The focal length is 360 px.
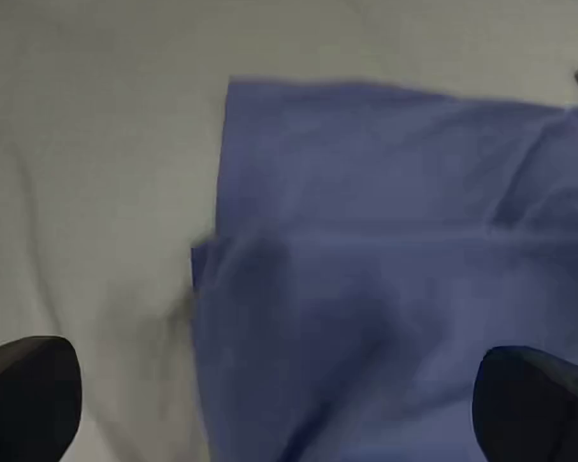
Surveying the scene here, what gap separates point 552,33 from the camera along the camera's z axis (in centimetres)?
35.8

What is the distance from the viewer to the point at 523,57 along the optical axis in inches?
12.28

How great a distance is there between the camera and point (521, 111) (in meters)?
0.27

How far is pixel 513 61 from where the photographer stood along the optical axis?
30.4cm

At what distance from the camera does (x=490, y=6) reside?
1.158 feet

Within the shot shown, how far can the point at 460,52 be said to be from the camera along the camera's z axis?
29.3 cm

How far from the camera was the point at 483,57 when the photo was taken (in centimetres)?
29.6

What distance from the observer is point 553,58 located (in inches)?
12.78

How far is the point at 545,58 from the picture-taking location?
0.32 m
